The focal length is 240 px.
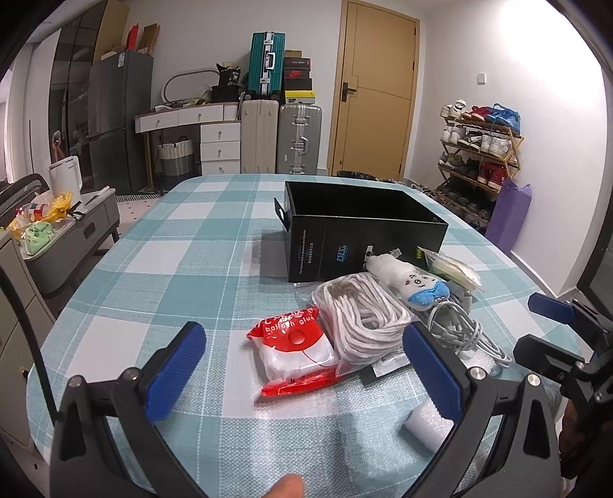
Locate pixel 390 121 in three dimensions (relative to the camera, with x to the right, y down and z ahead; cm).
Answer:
(92.5, -144.6, 213.3)

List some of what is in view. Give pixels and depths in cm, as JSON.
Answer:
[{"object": "tabletop", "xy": [184, 245], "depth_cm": 27.9}, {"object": "blue collar", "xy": [410, 280], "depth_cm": 17.8}, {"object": "open black cardboard box", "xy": [356, 226], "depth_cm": 21.7}]

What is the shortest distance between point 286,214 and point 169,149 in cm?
193.4

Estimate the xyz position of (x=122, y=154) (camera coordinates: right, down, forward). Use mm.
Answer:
(-1635, -902, 1491)

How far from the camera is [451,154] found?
1.478m

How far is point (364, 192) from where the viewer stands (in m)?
0.321

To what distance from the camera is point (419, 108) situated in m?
2.027

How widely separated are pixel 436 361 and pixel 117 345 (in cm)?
22.2

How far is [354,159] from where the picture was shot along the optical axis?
235.9 cm

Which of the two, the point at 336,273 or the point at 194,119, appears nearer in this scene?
the point at 336,273

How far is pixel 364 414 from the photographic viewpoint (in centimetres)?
12.6

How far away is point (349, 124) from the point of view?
84.15 inches

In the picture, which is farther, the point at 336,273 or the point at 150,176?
the point at 150,176

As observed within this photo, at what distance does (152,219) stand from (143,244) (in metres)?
0.090

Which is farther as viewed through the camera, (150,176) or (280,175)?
(150,176)

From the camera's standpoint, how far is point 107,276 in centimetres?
20.6

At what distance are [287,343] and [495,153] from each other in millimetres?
1585

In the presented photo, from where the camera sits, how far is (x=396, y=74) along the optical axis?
5.966 ft
